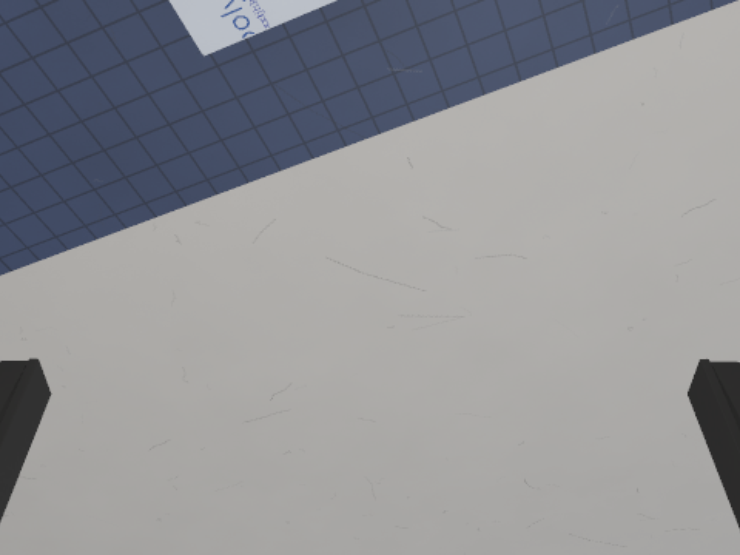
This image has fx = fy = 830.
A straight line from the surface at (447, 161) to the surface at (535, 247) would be 0.067 m long.
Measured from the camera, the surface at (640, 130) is 0.336 m away.
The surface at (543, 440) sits 0.484 m from the camera.
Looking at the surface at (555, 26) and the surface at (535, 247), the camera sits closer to the surface at (555, 26).
